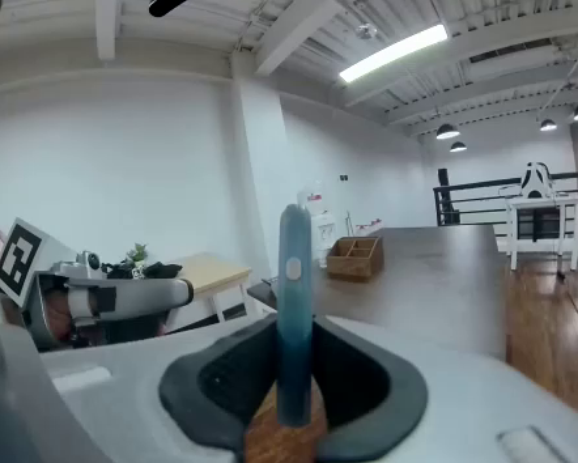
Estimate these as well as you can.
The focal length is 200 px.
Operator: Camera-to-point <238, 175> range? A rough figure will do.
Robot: 215 centimetres.
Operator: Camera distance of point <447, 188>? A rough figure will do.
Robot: 251 centimetres.
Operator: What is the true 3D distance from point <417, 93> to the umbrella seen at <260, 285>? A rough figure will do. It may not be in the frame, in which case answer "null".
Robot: null
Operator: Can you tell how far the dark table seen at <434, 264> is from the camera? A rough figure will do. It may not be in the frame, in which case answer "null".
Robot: 67 centimetres.
